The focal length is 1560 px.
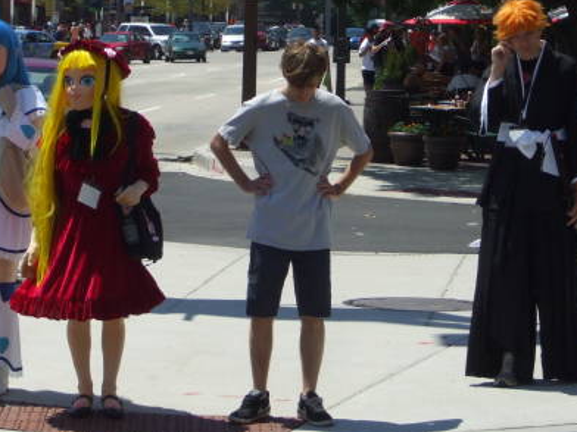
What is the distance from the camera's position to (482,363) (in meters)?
7.75

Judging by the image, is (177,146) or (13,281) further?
(177,146)

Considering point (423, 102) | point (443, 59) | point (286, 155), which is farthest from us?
point (443, 59)

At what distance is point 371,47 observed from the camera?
112ft

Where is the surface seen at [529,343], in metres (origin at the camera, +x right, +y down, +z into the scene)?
(1.17, 0.62, 7.69)

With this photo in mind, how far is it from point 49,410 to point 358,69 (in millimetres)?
54275

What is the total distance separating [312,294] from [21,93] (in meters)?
1.72

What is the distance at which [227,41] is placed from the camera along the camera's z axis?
261ft

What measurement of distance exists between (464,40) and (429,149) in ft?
65.4

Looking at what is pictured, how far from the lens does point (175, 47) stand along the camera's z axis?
6623cm

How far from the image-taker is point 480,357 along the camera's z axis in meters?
7.74

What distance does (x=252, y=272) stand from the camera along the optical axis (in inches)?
282

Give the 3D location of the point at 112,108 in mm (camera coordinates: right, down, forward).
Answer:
(-800, -492, 7085)

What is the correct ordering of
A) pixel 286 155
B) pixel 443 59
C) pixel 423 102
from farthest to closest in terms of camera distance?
1. pixel 443 59
2. pixel 423 102
3. pixel 286 155

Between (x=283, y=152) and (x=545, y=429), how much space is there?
1677 mm

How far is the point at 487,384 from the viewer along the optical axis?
308 inches

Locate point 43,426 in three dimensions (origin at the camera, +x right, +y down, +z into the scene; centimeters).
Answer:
(-112, 97, 716)

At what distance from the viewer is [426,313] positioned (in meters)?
10.1

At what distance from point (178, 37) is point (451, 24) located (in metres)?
29.3

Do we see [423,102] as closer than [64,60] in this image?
No

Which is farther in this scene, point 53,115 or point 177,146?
point 177,146

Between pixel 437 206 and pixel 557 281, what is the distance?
996 centimetres

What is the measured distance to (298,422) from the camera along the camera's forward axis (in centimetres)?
721
